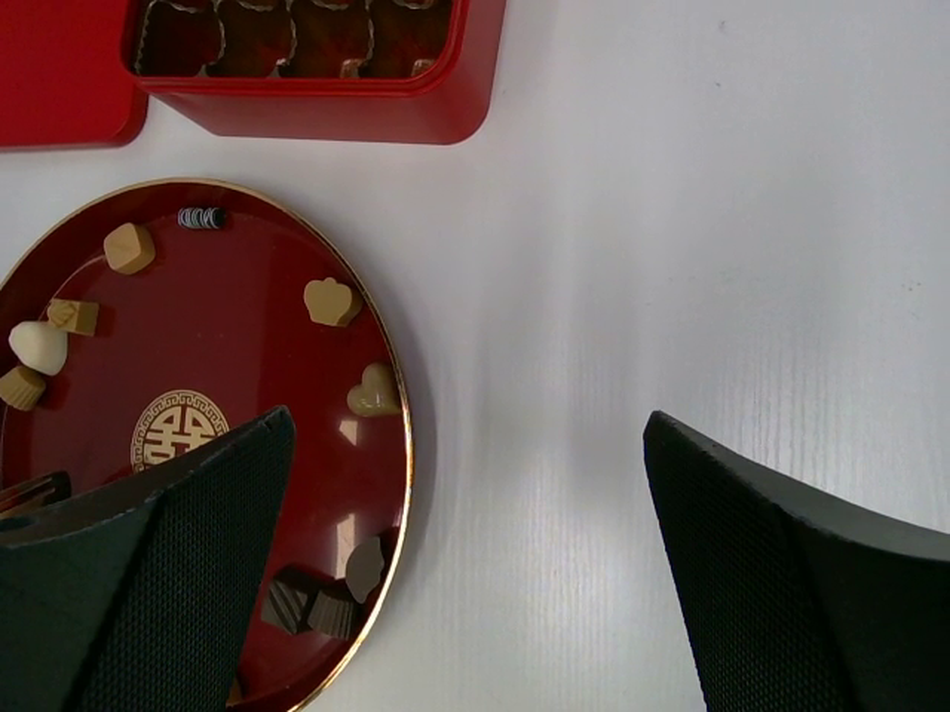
Q1. Which way across the photo must the box at <437, 104> be dragged so that it reaches the red plate at <213, 322>? Answer right or left.
A1. left

Q2. Moving the box at <437, 104> horizontally to reach the red lid at <67, 92>: right or left?
A2. left

Q3. Which direction in the image, down or up, should the red plate at <213, 322> be moved toward the box at <437, 104>?
A3. up

Q4. In this photo, which way must the red lid at <67, 92> travel vertically to reach the red plate at <213, 322>: up or down?
A4. down

